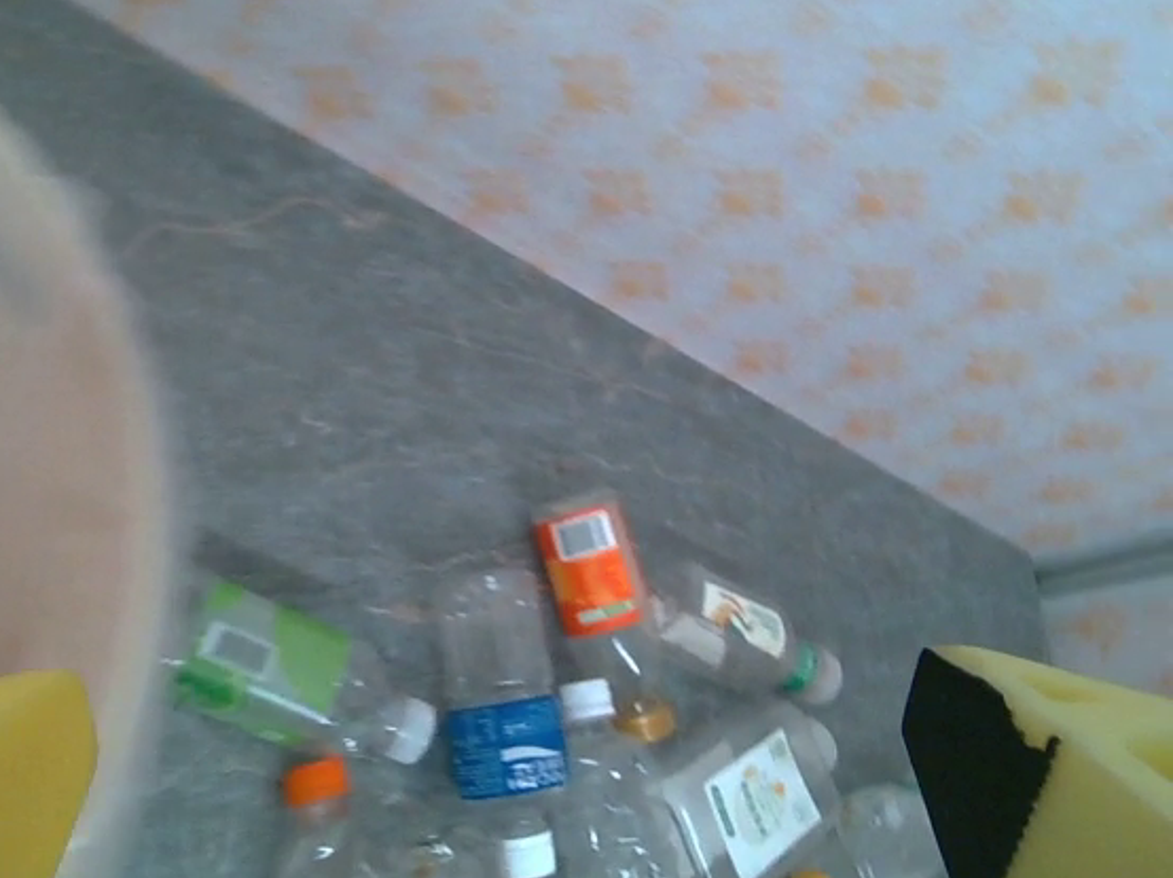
1. The white-capped bottle @ <267, 667> width? Reply in plain English.
The width across the white-capped bottle @ <267, 667> works out to 6 cm.
2. The label @ <507, 750> width? Reply in plain English.
The width across the label @ <507, 750> works out to 6 cm.
3. Looking at this photo, what's the depth of the label @ <507, 750>? Reply in plain English.
From the look of it, the label @ <507, 750> is 44 cm from the camera.
